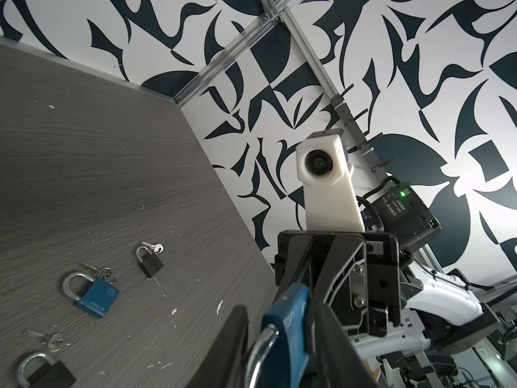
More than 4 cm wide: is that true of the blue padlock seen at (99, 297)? yes
